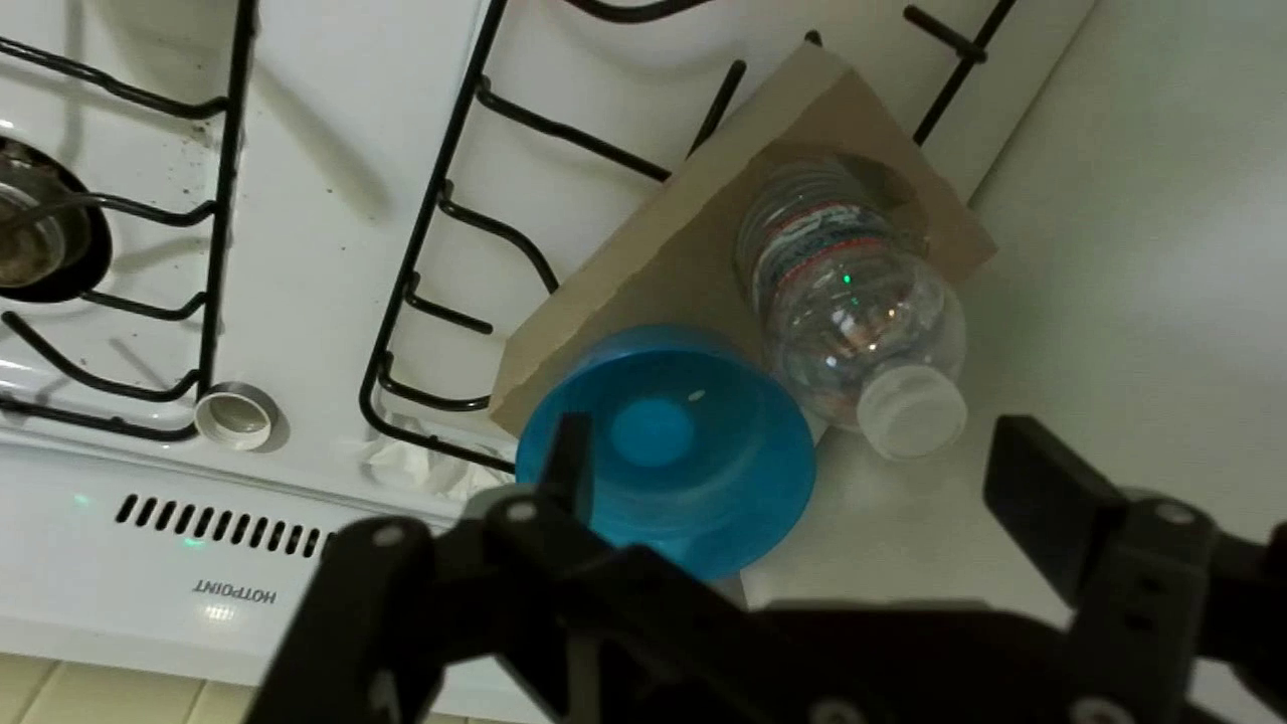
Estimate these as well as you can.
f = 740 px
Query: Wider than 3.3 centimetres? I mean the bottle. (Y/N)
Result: Y.
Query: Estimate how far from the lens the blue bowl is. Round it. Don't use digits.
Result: Thirty-five centimetres.
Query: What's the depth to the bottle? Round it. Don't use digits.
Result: Twenty-four centimetres.
